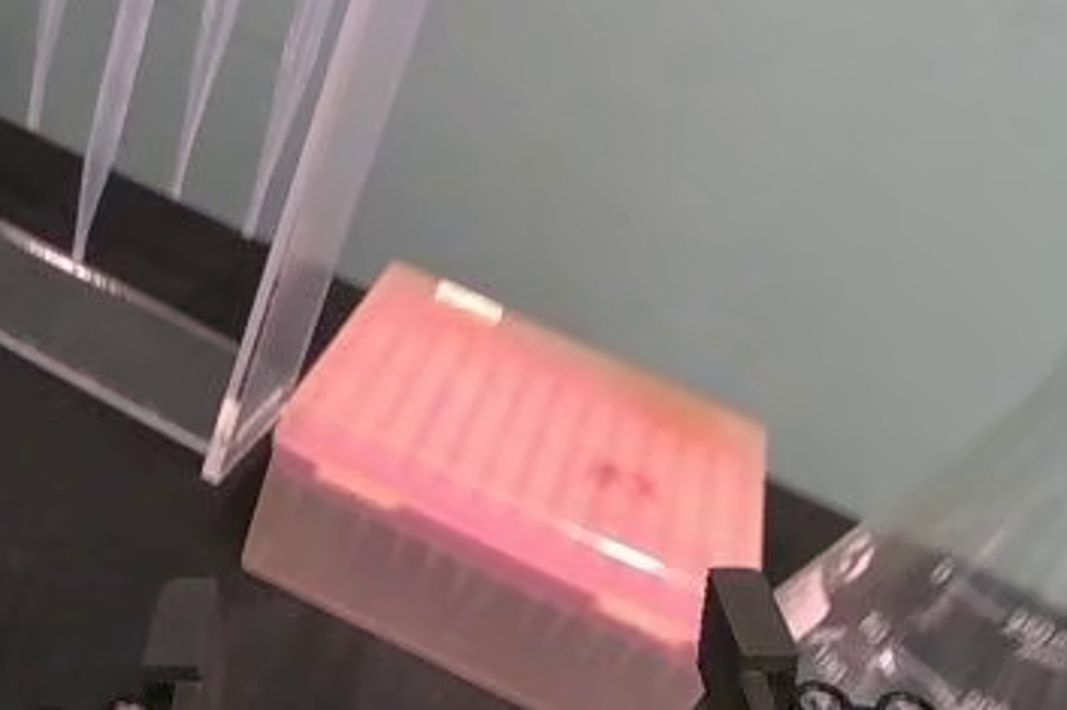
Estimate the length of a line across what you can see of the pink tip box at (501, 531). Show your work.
Actual span ≈ 9.3 cm
Opposite edges: (437, 666), (589, 349)
Span in the image = √((589 - 437)² + (666 - 349)²) = 352 px
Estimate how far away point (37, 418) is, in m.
0.322
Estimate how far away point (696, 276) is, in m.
0.709
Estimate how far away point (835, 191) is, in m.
0.654
